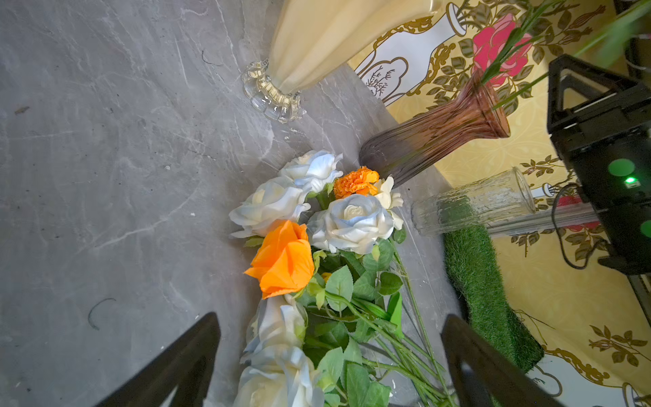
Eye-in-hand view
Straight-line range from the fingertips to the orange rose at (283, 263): 4.1 in.
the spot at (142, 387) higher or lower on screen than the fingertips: Lower.
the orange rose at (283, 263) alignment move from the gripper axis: 1.5 in to the left / 1.8 in down.
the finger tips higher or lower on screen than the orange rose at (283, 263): Lower.
